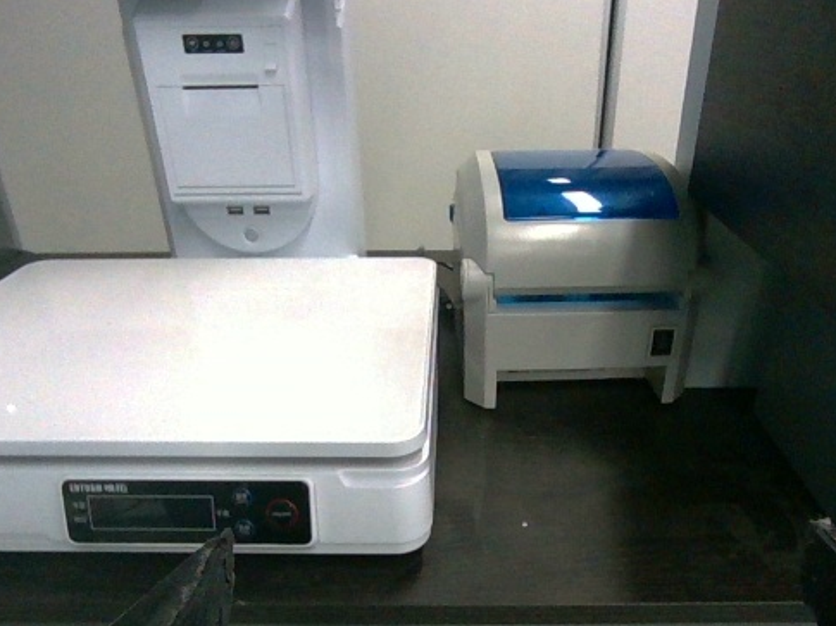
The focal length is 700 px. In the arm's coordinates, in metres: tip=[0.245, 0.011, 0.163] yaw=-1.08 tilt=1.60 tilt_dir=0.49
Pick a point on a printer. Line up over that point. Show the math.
Printer: pixel (576, 242)
Spot straight below the gripper: below the picture
Gap right in the picture ≈ 0.077 m
Gap up in the picture ≈ 0.401 m
Picture right, in the arm's axes = (cos(yaw), sin(yaw)) = (cos(-1.08), sin(-1.08)) = (0.471, -0.882)
Picture up, in the arm's axes = (-sin(yaw), cos(yaw)) = (0.882, 0.471)
Move = gap right × picture right + gap up × picture up = 0.077 × (0.471, -0.882) + 0.401 × (0.882, 0.471) = (0.390, 0.121) m
New position = tip + move = (0.245, 0.011) + (0.390, 0.121) = (0.635, 0.132) m
Length of the move = √(0.390² + 0.121²) = 0.408 m
Lined up to begin with (within 0.02 m)? 0.408 ≥ 0.02, so no
